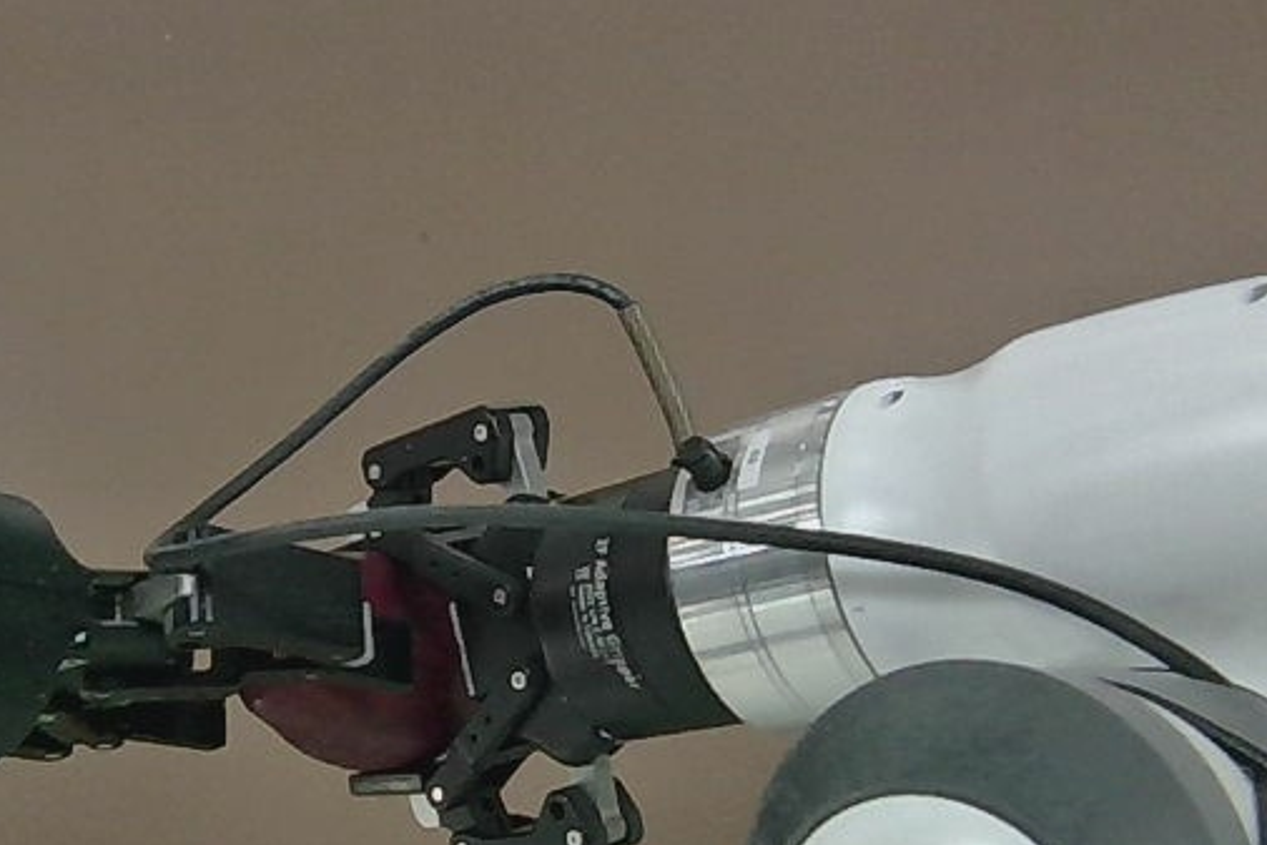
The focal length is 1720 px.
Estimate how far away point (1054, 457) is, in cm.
37.5
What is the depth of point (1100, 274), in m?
0.90
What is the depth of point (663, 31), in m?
0.92
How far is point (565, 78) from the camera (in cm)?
92.4
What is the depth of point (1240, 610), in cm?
36.1
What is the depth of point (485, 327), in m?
0.90
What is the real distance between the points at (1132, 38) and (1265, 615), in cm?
66.8
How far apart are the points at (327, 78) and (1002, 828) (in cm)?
71.1
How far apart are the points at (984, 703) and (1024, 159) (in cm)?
68.8
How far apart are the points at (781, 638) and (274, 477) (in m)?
0.49
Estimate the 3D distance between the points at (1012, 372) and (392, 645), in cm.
20.1
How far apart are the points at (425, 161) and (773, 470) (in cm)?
52.4
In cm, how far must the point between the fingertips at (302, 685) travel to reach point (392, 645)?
5.3
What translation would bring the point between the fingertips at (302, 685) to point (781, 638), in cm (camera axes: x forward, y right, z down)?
-12.8, 12.9, -2.1
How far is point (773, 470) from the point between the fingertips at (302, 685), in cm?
19.0
